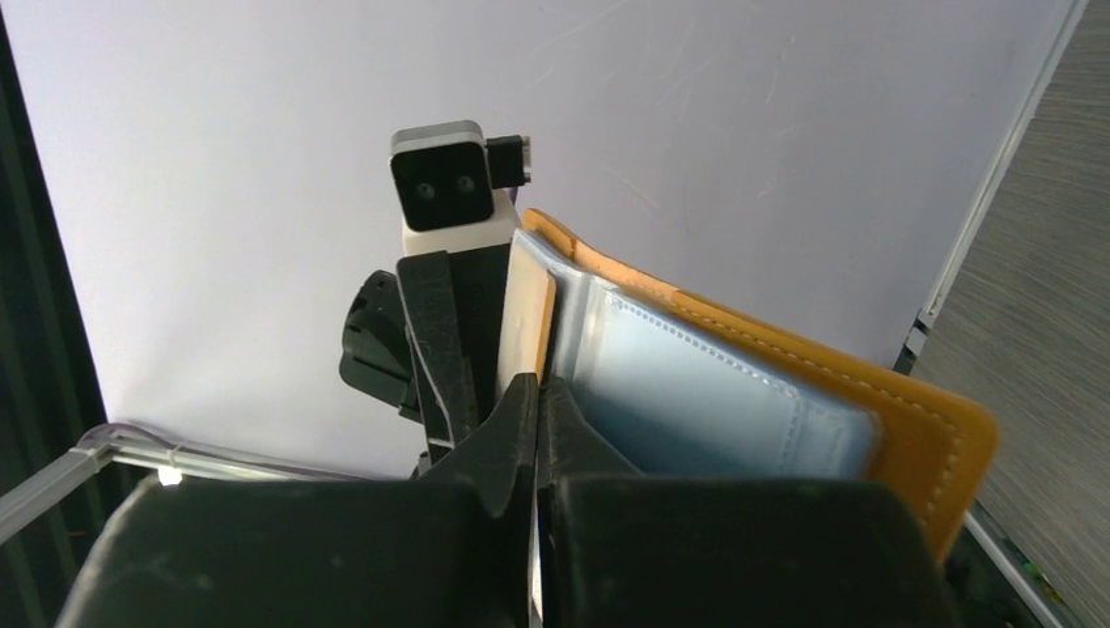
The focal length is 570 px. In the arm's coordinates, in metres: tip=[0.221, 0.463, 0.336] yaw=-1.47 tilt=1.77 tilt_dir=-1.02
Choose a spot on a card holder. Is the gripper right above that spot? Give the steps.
Card holder: pixel (703, 415)
Going straight down, the gripper lands: right of the picture
Offset right in the picture: about -0.004 m
Offset up in the picture: about -0.041 m
Picture right, in the arm's axes = (cos(yaw), sin(yaw)) = (cos(-1.47), sin(-1.47)) = (0.101, -0.995)
Picture up, in the arm's axes = (-sin(yaw), cos(yaw)) = (0.995, 0.101)
Move = offset right * picture right + offset up * picture up = -0.004 * (0.101, -0.995) + (-0.041) * (0.995, 0.101) = (-0.041, 0.000) m
Target = tip + move = (0.221, 0.463) + (-0.041, 0.000) = (0.180, 0.463) m
Length of the move = sqrt((-0.041)^2 + 0.000^2) = 0.041 m
Lined up (within 0.02 m)? 0.041 >= 0.02, so no
